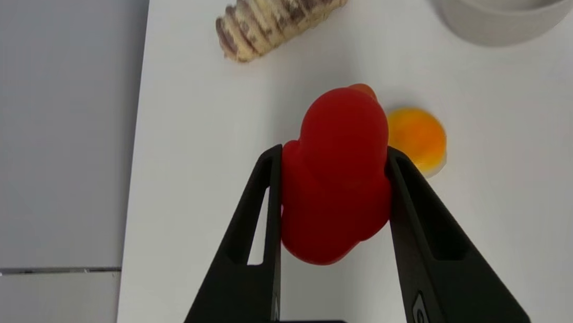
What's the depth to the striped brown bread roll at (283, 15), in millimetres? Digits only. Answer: 346
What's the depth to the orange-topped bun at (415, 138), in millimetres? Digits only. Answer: 259
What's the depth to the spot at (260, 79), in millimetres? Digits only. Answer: 375
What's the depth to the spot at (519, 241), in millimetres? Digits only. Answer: 246
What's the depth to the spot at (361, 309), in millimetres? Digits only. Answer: 270
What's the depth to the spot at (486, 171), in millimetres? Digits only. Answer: 270
